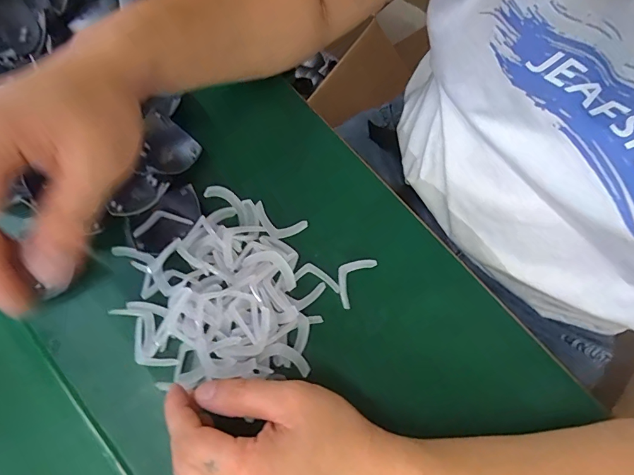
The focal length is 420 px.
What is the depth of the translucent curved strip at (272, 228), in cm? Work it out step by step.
Edges: (254, 205), (307, 227)
Actual size ≈ 4.9 cm
Size in the image = √((307 - 254)² + (227 - 205)²) = 57 px
Depth = focal length · actual size / size in the image = 420 · 4.9 / 57 = 36.1 cm
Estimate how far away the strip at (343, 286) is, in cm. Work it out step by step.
Edges: (374, 259), (343, 308)
Actual size ≈ 4.8 cm
Size in the image = √((374 - 343)² + (308 - 259)²) = 58 px
Depth = focal length · actual size / size in the image = 420 · 4.8 / 58 = 34.8 cm
